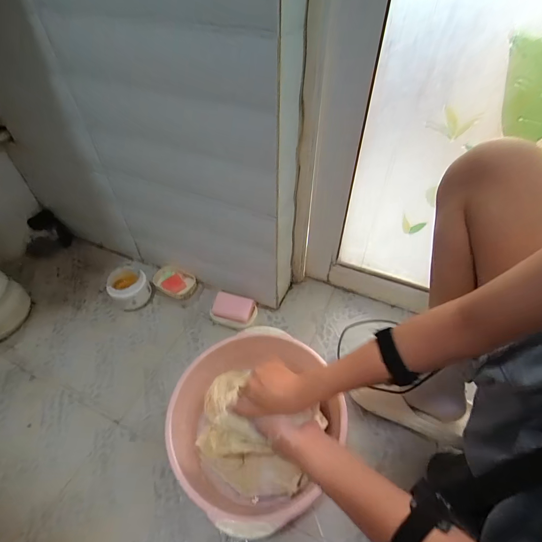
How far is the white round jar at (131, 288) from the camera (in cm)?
87.0
